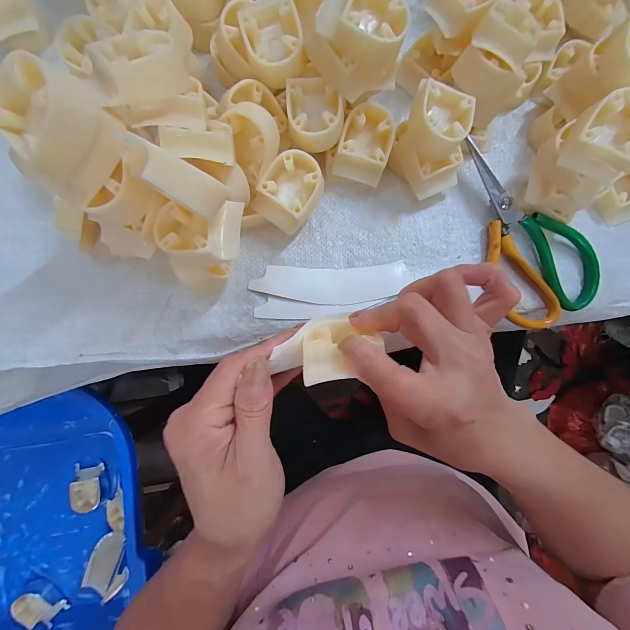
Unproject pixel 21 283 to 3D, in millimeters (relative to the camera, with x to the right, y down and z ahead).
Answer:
(-265, -28, 273)

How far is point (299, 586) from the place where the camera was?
8.44 inches

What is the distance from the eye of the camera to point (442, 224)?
0.976ft

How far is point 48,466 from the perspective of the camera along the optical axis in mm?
492

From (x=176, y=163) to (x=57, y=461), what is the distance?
57.6 centimetres

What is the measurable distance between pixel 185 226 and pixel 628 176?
0.421 meters

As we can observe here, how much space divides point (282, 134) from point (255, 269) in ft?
0.411

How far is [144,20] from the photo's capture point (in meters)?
0.250

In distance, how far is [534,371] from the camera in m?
0.987

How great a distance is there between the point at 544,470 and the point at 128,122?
1.103ft

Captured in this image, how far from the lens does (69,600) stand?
475mm

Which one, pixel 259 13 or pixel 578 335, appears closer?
pixel 259 13

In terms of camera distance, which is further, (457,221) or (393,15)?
(457,221)

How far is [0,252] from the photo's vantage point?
0.897 ft

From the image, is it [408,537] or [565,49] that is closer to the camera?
[408,537]

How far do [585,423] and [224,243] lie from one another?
46.15 inches

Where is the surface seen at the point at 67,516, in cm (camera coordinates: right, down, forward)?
(-39.7, 32.3, 48.6)

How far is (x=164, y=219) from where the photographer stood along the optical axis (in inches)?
8.66

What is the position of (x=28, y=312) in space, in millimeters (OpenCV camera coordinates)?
(-253, -2, 267)

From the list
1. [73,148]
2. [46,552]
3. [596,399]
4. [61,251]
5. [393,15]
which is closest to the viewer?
[73,148]

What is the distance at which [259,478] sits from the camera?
5.83 inches

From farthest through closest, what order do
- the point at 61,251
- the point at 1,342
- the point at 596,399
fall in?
the point at 596,399
the point at 61,251
the point at 1,342

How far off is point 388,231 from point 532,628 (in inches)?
11.14
